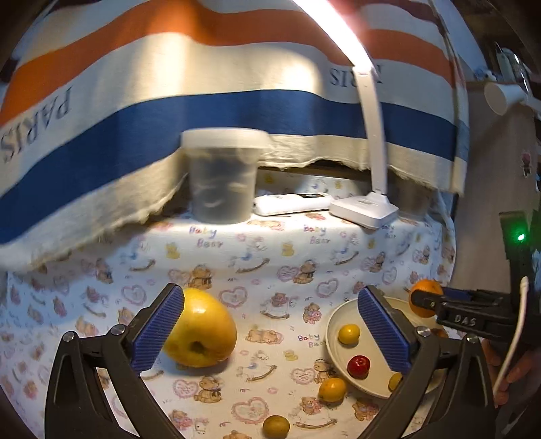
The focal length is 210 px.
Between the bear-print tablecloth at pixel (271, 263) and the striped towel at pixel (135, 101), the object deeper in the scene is the bear-print tablecloth.
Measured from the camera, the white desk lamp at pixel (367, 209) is 27.2 centimetres away.
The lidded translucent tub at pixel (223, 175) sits 21.6 centimetres from the camera.
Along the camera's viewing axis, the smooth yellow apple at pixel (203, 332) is 17.2 centimetres out.
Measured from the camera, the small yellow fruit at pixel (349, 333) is 22.4 centimetres away.
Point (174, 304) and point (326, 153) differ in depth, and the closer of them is point (174, 304).
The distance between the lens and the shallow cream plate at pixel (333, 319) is 25.7 centimetres.
